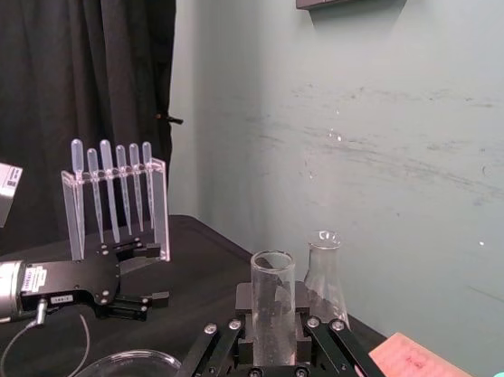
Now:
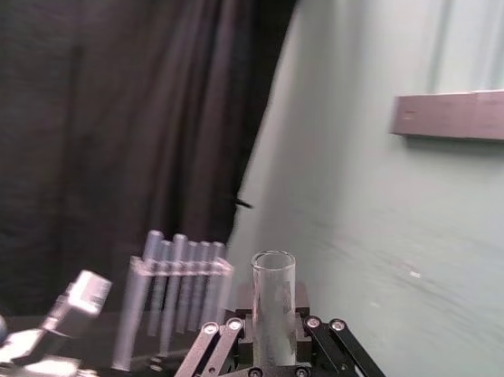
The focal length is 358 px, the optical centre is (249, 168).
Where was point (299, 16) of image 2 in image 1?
out of view
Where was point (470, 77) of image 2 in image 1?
out of view
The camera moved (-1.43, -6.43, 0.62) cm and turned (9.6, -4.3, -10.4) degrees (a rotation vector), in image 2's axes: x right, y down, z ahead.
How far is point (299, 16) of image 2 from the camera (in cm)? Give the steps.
Same point in image 1: out of view, so can't triangulate
Depth by eye ~ 112.0 cm
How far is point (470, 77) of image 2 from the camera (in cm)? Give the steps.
Same point in image 1: out of view, so can't triangulate
Depth by eye ~ 65.7 cm
